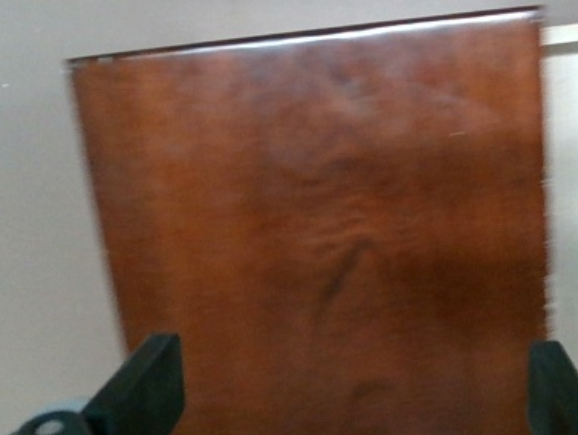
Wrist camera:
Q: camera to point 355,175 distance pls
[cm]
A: ~31.8 cm
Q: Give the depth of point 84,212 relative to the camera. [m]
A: ~0.599 m
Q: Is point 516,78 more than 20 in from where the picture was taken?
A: No
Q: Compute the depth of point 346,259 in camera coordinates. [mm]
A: ~333 mm
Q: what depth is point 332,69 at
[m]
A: ~0.304 m
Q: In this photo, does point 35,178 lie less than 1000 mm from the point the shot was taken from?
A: Yes
